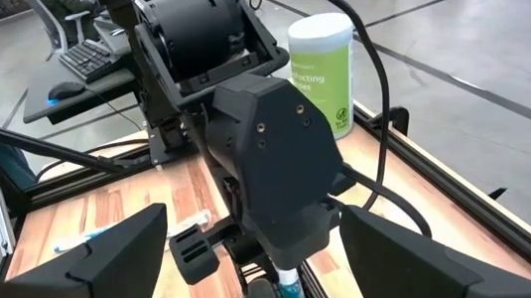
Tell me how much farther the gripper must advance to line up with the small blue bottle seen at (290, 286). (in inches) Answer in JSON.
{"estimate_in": 6.7}
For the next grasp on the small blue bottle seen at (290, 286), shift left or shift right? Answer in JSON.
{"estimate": "right"}
